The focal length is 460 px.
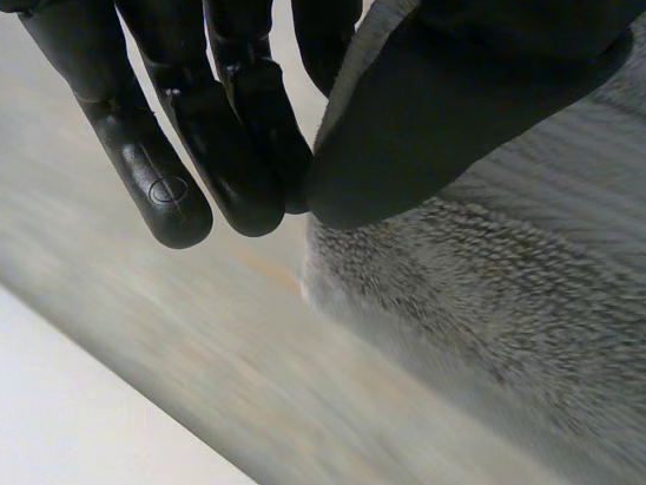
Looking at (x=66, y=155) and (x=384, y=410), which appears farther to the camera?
(x=66, y=155)

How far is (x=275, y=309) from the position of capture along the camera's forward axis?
559mm

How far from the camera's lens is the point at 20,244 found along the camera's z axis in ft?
2.177

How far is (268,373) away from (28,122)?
20.57 inches

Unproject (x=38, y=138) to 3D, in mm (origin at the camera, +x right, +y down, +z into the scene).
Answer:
(-425, -155, 670)

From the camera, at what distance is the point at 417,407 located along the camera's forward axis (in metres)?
0.509

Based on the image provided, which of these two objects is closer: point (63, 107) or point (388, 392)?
point (388, 392)

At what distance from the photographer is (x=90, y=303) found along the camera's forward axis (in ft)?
2.050

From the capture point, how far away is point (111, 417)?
56.6 cm

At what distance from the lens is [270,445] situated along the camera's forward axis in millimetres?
545

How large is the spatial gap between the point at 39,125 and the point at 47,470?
1.562ft

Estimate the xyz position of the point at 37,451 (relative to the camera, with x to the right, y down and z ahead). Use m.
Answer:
(-0.333, 0.243, 0.521)

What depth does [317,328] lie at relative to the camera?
545mm

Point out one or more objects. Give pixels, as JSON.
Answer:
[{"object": "grey towel", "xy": [516, 310]}]

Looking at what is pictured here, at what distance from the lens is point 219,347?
0.572 m

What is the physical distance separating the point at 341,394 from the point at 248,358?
12.1 cm

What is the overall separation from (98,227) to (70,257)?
6.3 cm
